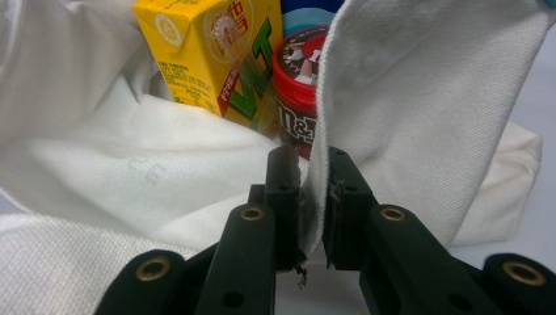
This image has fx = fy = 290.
Can you tell how far the tote bag seen at (421, 118) is from the camera? Answer in inches. Roughly is fine. Return JSON.
Answer:
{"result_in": 4}
i need the depth for the spot at pixel (373, 133)
Answer in inches. Roughly is fine. Return JSON.
Answer:
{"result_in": 4}
depth of the spot at pixel (481, 38)
Answer in inches. Roughly is fine. Return JSON.
Answer:
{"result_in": 3}
Which of the spot at pixel (144, 175) and the spot at pixel (137, 89) is at the front, depth-wise? Return JSON.
Answer:
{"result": "spot at pixel (144, 175)"}
